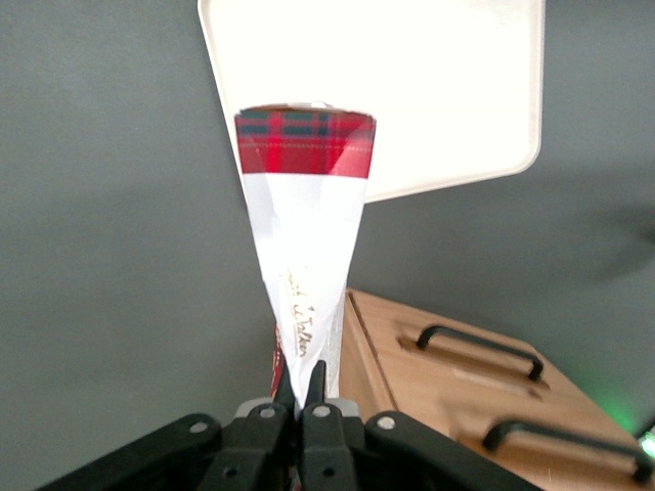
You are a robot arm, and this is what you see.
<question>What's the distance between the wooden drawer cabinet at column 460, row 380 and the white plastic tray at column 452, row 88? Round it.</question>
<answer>34 cm</answer>
